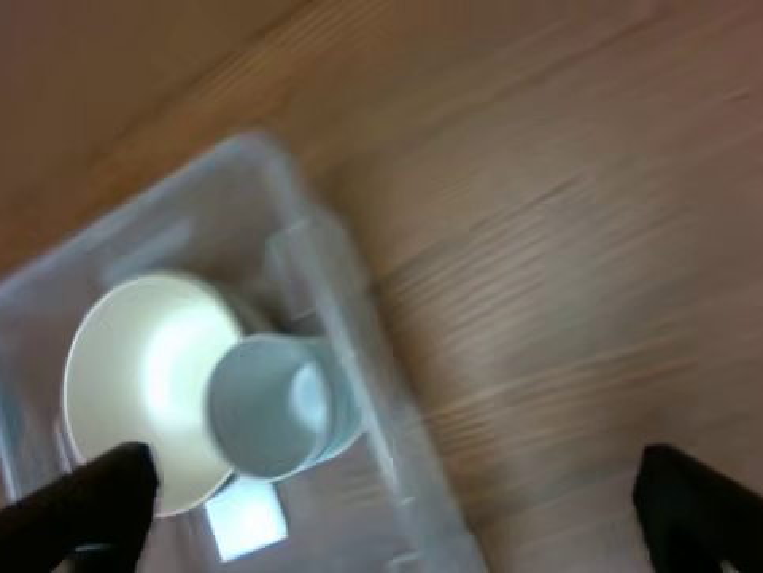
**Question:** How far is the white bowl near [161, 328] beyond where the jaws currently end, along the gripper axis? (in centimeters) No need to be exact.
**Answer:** 30 centimeters

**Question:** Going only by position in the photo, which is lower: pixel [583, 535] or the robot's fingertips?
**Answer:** pixel [583, 535]

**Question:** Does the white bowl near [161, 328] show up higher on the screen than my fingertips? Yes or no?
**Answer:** yes

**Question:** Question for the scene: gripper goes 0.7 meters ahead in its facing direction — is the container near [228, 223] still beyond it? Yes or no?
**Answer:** no

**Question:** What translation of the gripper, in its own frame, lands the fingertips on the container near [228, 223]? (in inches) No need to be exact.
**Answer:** left 5 inches, down 2 inches, forward 12 inches

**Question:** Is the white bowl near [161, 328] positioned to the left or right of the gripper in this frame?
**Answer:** left

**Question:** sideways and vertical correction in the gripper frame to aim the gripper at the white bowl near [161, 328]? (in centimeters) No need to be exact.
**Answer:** left 19 centimeters, down 14 centimeters

